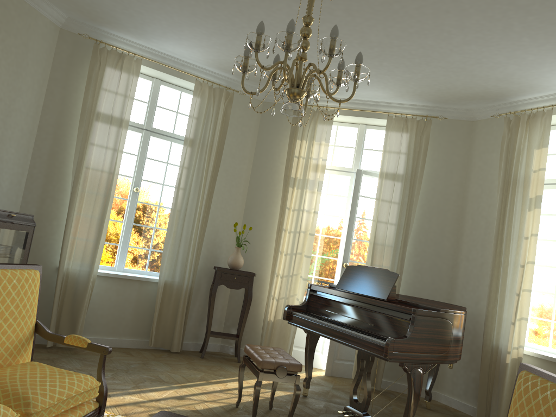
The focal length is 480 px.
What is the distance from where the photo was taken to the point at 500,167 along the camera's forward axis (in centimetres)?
549

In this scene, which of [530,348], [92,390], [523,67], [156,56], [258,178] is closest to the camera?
[92,390]

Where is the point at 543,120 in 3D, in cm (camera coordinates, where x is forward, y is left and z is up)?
(515, -284, 94)

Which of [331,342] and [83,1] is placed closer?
[83,1]

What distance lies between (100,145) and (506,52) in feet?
14.2

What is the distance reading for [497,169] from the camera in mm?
5710

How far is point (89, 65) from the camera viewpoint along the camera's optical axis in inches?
213

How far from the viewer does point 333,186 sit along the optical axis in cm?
674

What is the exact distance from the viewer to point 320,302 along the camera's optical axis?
491 centimetres

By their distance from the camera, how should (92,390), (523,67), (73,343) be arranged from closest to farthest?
(92,390), (73,343), (523,67)

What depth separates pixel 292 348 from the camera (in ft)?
19.9

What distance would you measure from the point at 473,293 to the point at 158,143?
4.33 meters

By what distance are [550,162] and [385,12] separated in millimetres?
2835

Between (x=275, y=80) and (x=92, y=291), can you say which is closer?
(x=275, y=80)

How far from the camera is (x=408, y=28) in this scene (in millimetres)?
4349

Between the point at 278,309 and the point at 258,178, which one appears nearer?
the point at 278,309

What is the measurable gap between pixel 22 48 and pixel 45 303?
272 centimetres

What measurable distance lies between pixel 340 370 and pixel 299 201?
7.28ft

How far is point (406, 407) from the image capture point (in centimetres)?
387

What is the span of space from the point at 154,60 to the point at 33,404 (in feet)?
14.7

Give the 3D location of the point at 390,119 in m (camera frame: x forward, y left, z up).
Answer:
(6.19, -1.45, 1.14)

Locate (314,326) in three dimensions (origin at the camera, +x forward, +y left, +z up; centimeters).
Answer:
(458, -34, -112)

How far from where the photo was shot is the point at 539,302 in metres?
5.31
